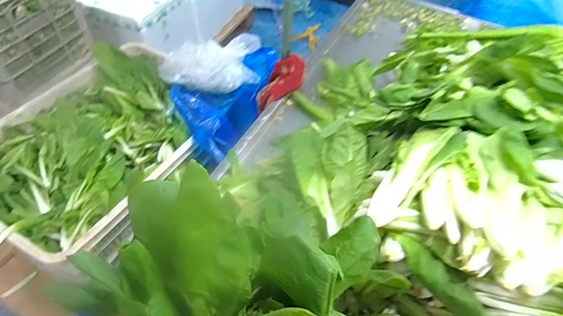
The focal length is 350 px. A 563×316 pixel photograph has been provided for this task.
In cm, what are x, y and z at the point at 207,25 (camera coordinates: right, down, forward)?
(-39.0, -69.8, 185.2)

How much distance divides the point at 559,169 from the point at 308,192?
302 millimetres

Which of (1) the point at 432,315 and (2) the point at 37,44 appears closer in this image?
(1) the point at 432,315

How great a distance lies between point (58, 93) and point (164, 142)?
0.33m

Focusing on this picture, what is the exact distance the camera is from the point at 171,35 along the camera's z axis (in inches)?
63.79

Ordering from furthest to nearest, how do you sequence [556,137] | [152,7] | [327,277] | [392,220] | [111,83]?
[152,7] > [111,83] > [556,137] > [392,220] > [327,277]

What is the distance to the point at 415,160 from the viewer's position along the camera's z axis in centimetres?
41.6

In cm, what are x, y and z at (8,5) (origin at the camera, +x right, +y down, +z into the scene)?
(-80.9, -45.3, 105.0)

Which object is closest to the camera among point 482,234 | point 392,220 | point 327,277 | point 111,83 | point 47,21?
point 327,277

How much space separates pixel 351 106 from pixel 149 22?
1.15 m

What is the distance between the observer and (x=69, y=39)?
4.222 ft

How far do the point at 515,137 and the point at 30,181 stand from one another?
89.2 cm

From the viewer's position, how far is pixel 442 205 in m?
0.37

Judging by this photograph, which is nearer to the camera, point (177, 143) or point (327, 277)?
point (327, 277)

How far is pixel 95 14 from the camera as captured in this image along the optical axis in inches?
58.36

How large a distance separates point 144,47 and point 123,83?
17.5 cm

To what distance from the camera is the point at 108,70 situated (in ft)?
3.10

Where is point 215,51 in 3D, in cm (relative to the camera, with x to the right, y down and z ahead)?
(-16.2, -26.0, 86.2)

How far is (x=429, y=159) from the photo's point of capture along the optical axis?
0.41 m

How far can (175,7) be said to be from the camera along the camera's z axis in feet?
5.26

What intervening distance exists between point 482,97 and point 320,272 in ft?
1.33

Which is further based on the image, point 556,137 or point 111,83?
point 111,83

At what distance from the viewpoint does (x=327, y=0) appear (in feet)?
8.11
